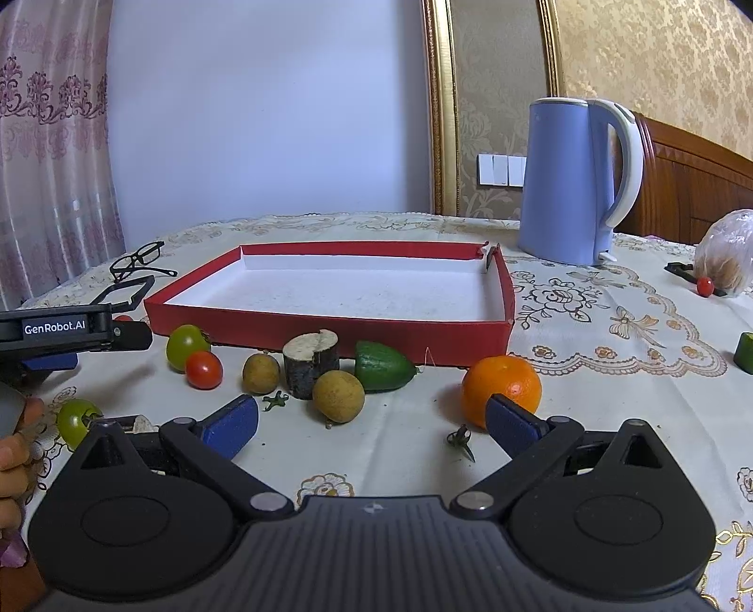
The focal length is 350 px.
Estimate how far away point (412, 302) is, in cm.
32.5
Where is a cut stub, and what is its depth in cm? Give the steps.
Position in the image: (309, 356)
Edge pixels: (284, 368), (339, 361)
Size in pixels = sqrt((339 - 284)**2 + (368 - 361)**2) = 55 px
Physical size ~ 3.3 cm
Depth = focal length * physical size / size in pixels = 350 * 3.3 / 55 = 21.0 cm
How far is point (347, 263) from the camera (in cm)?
41.2
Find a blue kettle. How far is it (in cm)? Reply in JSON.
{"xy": [571, 211], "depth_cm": 39.6}
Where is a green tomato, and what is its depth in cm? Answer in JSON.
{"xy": [187, 338], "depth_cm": 22.9}
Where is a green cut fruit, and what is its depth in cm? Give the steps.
Position in the image: (382, 368)
Edge pixels: (386, 345), (386, 390)
Size in pixels = 390 - 345 = 45 px
Physical size ~ 2.7 cm
Depth = focal length * physical size / size in pixels = 350 * 2.7 / 45 = 21.0 cm
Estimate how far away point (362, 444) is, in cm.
17.2
